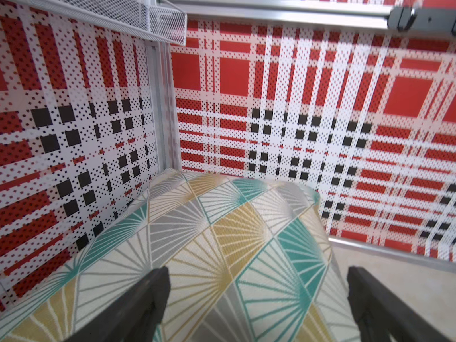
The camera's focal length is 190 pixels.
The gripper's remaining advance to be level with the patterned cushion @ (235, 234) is twelve centimetres.
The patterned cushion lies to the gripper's left.
